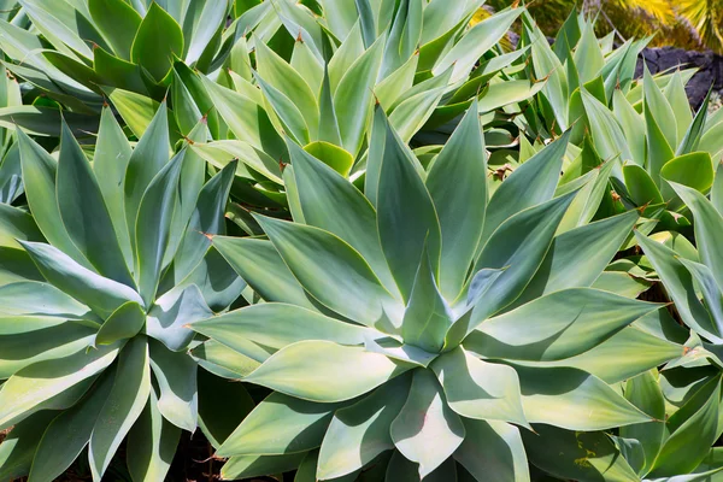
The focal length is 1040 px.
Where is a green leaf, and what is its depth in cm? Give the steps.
Position in the image: (460, 199)
Endpoints: (453, 298), (472, 103)
Apparent span = sqrt((472 - 453)^2 + (298 - 103)^2) = 196 px
Real span ≈ 40.0 cm
Distance = focal length * real span / apparent span = 1040 * 40.0 / 196 = 212.2 cm
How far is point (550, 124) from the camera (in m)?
2.454
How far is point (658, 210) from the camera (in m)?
2.263
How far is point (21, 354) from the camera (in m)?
2.172
